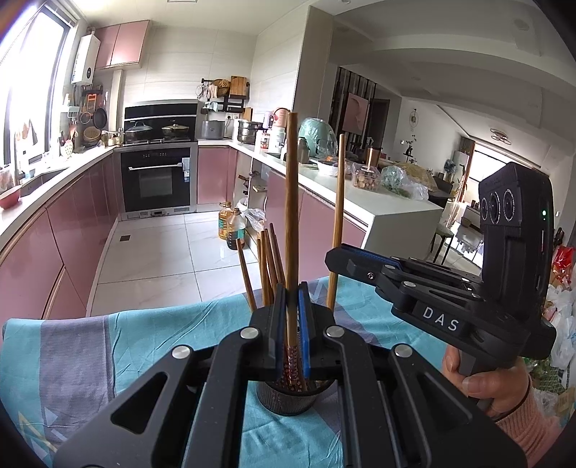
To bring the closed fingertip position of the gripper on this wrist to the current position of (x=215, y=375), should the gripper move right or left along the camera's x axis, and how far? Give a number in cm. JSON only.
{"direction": "left", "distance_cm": 2.1}

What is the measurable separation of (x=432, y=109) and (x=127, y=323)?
599.3 centimetres

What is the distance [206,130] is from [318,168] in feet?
5.004

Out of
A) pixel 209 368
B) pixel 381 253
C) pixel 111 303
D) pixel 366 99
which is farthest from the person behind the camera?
pixel 366 99

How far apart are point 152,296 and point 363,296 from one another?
4.241ft

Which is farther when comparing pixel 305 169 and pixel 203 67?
pixel 203 67

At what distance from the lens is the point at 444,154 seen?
183.69 inches

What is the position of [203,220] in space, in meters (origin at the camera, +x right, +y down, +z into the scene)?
(-0.883, -0.131, 2.157)

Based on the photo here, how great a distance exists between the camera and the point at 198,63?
73.36 inches

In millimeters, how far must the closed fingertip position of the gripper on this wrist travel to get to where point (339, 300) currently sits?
311

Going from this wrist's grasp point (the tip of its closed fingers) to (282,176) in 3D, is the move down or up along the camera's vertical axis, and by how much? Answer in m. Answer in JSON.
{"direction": "up", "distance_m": 0.352}

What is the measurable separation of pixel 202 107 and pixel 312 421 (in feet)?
9.216

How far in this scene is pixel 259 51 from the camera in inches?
76.94

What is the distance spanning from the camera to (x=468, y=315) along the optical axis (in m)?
0.083

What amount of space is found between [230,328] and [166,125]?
7.827 feet

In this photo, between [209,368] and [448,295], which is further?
[448,295]

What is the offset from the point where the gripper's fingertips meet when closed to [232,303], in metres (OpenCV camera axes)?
(-0.097, 0.085, 0.226)

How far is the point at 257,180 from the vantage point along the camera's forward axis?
5.497 ft

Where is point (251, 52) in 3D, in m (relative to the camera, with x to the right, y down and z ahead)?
(-0.479, -2.272, 2.060)

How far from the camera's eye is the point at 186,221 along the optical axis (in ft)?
6.831

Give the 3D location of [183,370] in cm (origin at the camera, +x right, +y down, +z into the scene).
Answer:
(-3.3, 4.2, 5.3)

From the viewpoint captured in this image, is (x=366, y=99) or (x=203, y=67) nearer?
(x=203, y=67)

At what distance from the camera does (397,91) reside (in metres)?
3.398

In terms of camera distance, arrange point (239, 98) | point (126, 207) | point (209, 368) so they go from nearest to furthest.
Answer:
point (209, 368)
point (126, 207)
point (239, 98)

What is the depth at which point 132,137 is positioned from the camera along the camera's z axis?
5.483ft

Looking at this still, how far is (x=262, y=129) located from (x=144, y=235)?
1462 mm

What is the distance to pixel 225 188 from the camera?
233.5 centimetres
